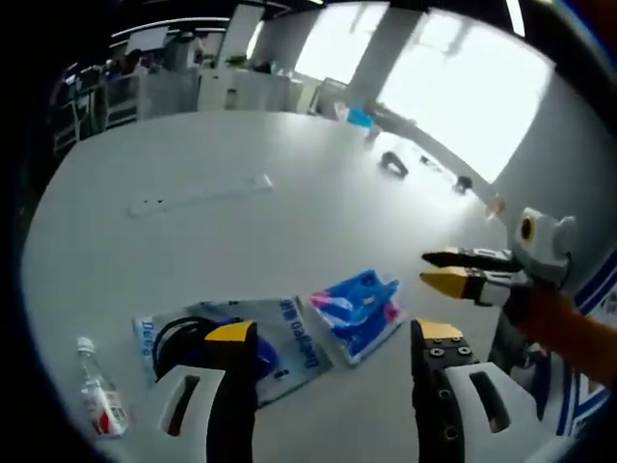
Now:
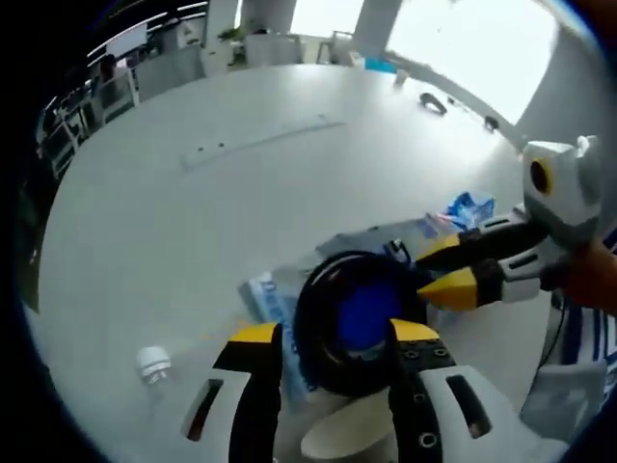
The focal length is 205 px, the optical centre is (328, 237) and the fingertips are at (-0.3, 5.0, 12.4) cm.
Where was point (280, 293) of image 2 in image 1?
[154, 332]
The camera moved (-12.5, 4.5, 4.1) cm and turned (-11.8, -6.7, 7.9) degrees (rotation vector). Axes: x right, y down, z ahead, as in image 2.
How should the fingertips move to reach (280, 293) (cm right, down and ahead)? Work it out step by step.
Same point in image 1: (154, 332)
Lens distortion: too large to triangulate
Depth ≈ 14.7 cm
Right of the camera ≈ -3.6 cm
Down from the camera ≈ 4.2 cm
Offset = (right, down, depth) - fingertips = (-3.6, 4.2, 14.7) - (-0.3, 5.0, 12.4) = (-3.3, -0.8, 2.3) cm
Between the fingers? no
